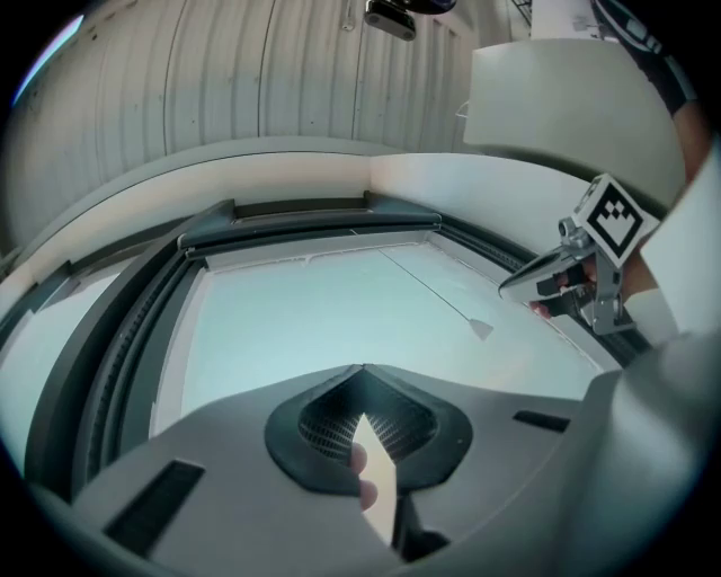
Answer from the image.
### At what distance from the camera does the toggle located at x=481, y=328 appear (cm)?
27.8 centimetres.

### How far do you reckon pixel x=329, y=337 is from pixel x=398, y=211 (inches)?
31.7 inches.

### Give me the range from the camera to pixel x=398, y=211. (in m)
0.850 metres.

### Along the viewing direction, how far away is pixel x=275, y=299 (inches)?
12.2 inches.

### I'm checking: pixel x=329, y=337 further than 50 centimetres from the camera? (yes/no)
No.

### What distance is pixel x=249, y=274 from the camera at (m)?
0.371 metres.

